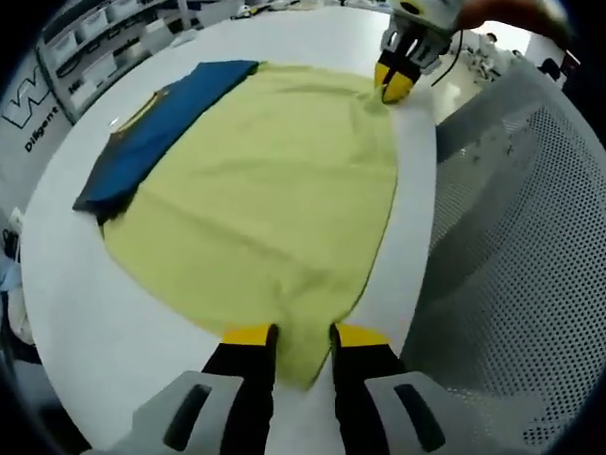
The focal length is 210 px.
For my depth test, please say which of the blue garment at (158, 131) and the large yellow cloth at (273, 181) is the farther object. The farther one is the blue garment.
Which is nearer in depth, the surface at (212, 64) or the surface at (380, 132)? The surface at (380, 132) is closer to the camera.
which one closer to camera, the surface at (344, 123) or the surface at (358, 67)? The surface at (344, 123) is closer.
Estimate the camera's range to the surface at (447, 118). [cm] Somewhere near 19.7cm.
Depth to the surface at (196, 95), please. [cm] Roughly 24.4cm from the viewpoint.
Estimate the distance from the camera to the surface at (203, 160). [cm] That's 18.6cm.
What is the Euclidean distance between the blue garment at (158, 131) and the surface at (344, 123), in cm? ~23.7cm
